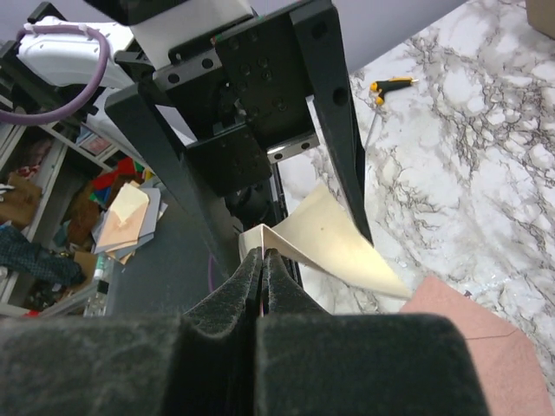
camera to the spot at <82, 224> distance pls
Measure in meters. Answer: 2.33 meters
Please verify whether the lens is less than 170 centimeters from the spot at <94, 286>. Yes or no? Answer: yes
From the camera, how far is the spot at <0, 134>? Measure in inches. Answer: 85 inches
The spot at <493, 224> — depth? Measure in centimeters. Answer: 42 centimeters
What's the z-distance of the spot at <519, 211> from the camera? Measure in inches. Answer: 16 inches
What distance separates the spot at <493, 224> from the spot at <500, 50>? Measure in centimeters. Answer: 32 centimeters
